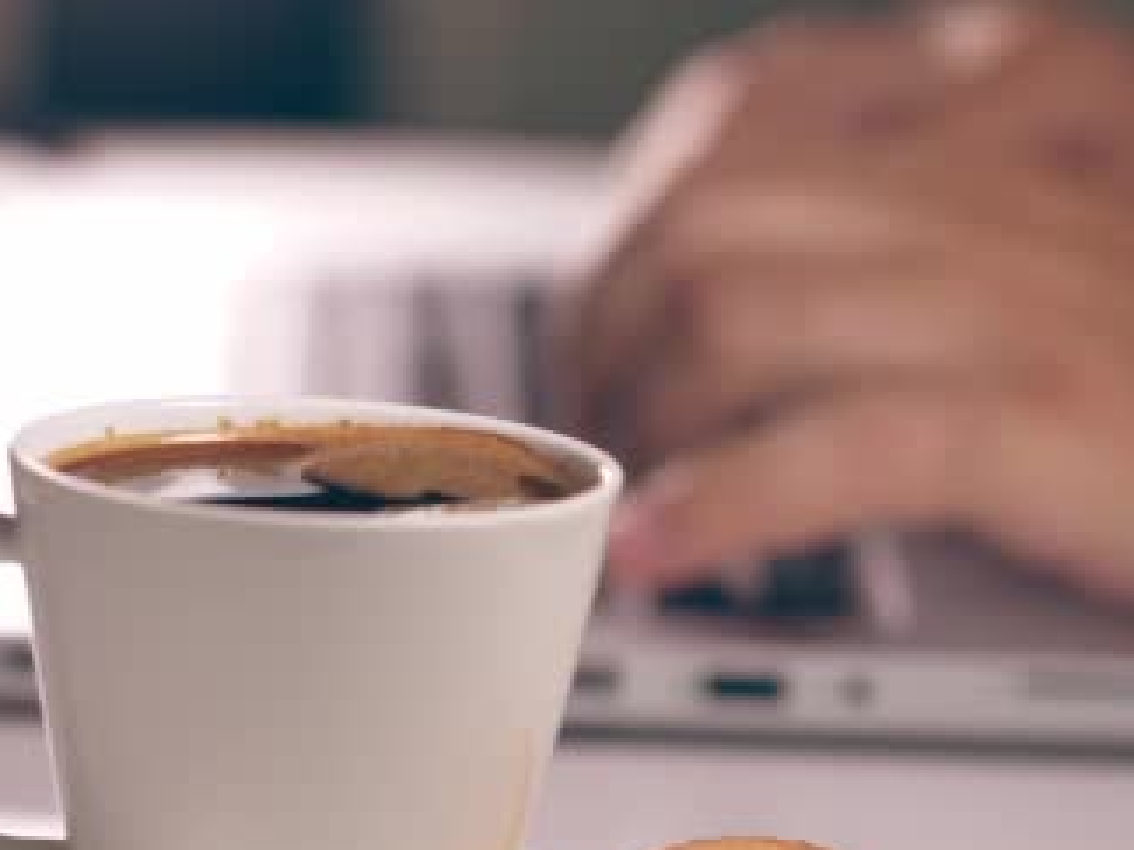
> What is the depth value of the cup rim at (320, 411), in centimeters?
56.5 centimeters
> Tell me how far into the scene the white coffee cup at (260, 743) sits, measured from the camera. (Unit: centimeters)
52.0 centimeters
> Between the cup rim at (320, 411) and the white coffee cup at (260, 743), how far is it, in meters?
0.062 meters
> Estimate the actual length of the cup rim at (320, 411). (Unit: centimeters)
7.5 centimeters
